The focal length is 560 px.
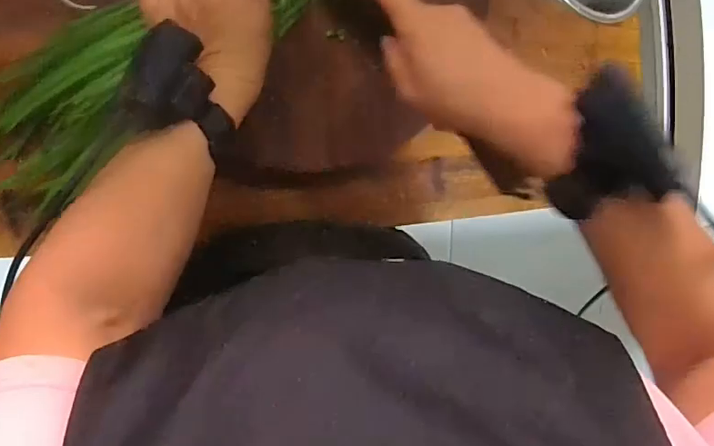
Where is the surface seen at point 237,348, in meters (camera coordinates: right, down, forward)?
(-0.042, 0.046, 0.196)

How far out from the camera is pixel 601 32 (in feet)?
1.81

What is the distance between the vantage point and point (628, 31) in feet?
1.90

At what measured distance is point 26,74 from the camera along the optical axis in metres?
0.36

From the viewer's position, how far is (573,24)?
0.53 metres

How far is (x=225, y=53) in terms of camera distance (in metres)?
0.33

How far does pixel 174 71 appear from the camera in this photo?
0.29m

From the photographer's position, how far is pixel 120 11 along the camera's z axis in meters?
0.36

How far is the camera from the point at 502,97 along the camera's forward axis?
29.5 centimetres

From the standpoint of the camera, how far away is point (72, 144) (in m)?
0.37
